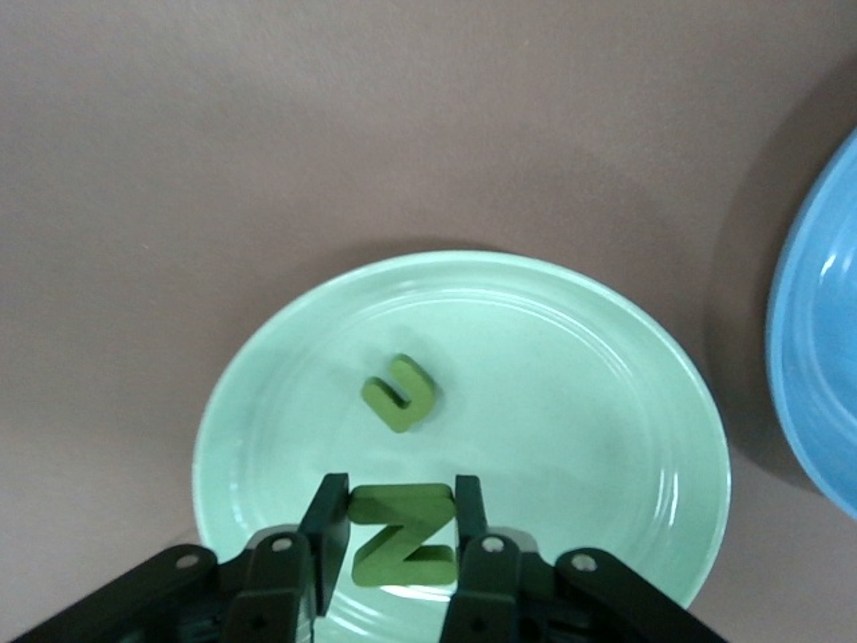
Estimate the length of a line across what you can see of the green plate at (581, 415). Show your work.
Real size: about 17.9 cm
Edges: (214, 391), (724, 442)
Size in the image = sqrt((724 - 214)^2 + (442 - 391)^2) = 513 px
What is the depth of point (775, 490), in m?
0.22
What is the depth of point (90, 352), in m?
0.21
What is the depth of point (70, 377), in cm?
21.0
